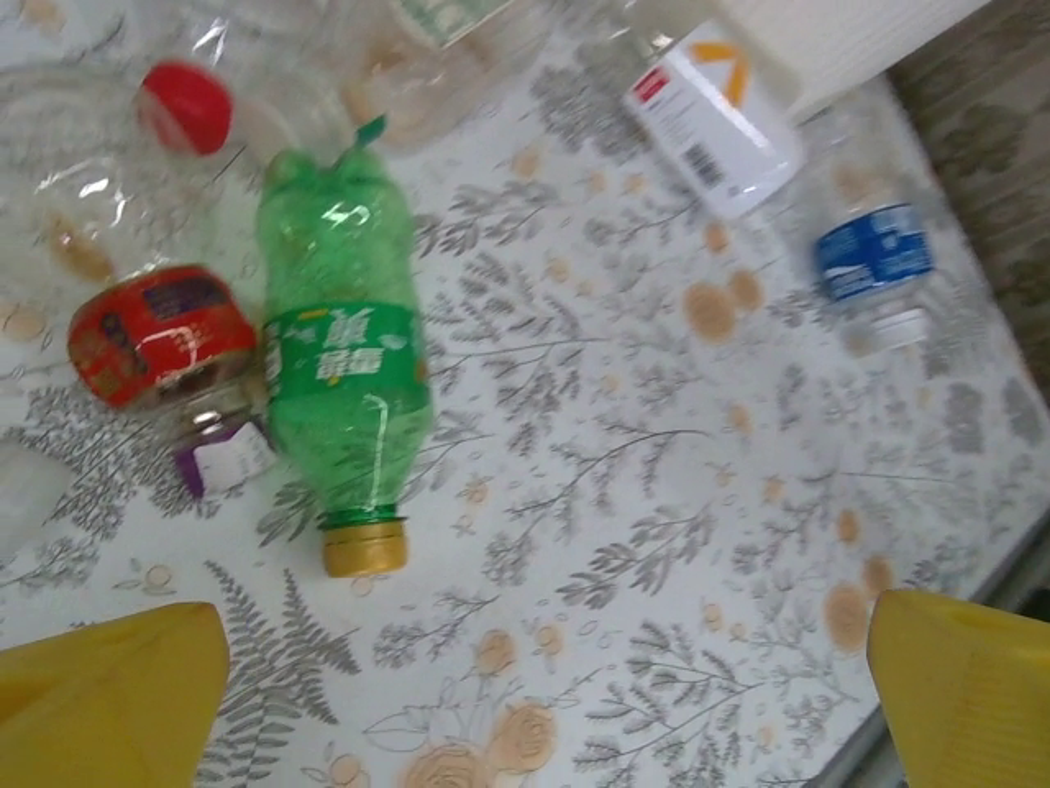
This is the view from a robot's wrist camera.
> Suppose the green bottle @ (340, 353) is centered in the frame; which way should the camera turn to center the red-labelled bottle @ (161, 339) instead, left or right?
left
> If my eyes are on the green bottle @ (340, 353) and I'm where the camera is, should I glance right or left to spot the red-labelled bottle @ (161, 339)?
left
